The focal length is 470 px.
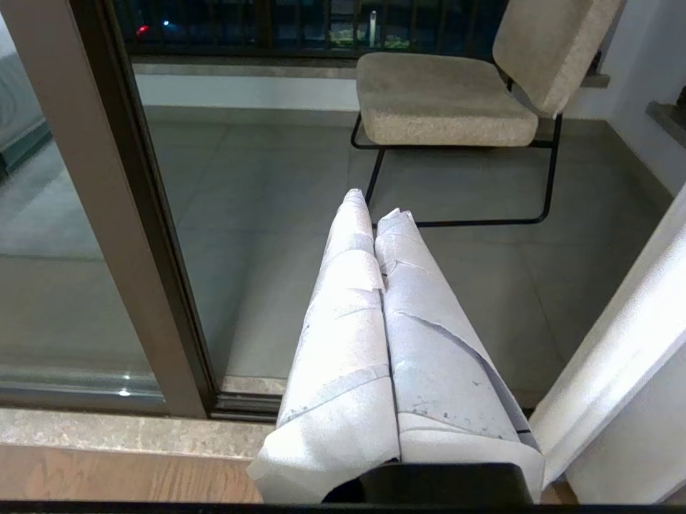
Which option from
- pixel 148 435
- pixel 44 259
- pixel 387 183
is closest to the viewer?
pixel 148 435

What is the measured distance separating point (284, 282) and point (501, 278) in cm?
66.8

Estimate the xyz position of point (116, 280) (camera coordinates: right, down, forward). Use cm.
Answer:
(-37.8, 4.1, 76.9)

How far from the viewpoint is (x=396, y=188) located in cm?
178.2

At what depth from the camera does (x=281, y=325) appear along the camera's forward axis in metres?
1.299

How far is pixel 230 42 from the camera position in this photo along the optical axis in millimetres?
2140

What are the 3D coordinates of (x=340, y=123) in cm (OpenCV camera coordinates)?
(-0.9, -60.0, 212.0)

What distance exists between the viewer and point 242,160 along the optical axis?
6.281 feet

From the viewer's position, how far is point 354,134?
6.653 ft

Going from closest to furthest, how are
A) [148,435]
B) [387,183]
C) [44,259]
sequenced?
[148,435]
[44,259]
[387,183]

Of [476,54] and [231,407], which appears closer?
[231,407]

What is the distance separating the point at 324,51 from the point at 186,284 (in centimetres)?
162.9

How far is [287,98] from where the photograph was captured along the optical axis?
7.128 feet

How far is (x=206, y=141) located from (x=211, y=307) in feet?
3.124

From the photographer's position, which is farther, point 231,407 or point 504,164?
point 504,164

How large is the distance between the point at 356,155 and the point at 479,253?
27.81 inches

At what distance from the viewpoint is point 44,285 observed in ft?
4.421

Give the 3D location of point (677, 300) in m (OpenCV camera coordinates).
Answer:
(0.375, 0.049, 0.522)

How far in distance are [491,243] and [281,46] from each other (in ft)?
4.401

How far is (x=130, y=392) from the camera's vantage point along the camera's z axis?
1036 mm

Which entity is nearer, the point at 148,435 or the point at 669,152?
the point at 148,435

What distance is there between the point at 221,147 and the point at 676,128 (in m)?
1.687

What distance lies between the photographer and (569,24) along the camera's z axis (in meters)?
1.321
